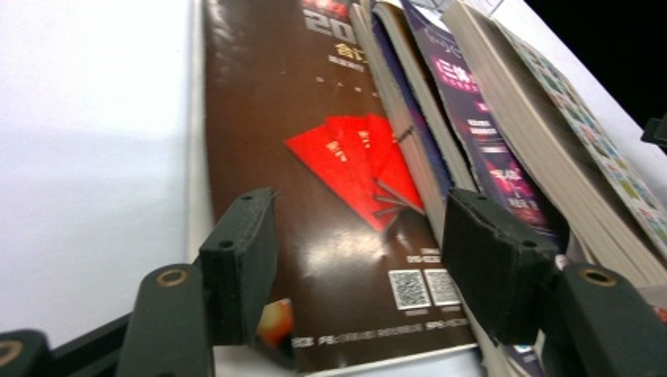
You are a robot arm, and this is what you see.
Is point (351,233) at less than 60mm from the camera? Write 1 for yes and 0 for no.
0

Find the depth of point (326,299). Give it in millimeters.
Depth: 127mm.

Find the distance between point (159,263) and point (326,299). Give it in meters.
roughly 0.059m

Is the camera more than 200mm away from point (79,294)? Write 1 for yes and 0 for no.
0

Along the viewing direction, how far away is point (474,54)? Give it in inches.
Looks like 10.4in.

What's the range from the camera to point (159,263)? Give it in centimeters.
Somewhere near 11.4cm.

